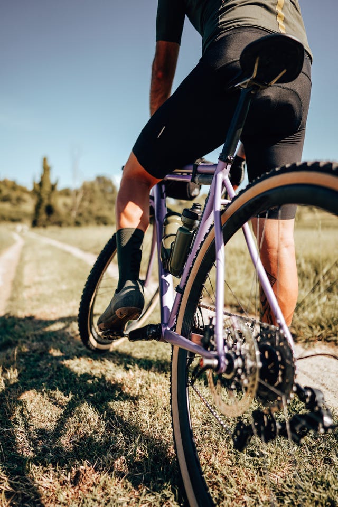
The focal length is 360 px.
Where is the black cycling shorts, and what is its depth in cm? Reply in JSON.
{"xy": [216, 110], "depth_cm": 78.6}
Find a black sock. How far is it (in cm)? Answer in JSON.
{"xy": [129, 254], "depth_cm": 96.9}
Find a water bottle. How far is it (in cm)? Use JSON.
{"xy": [184, 238], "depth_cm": 89.3}
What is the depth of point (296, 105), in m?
0.783
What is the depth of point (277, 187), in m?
0.604
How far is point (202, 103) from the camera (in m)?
0.779
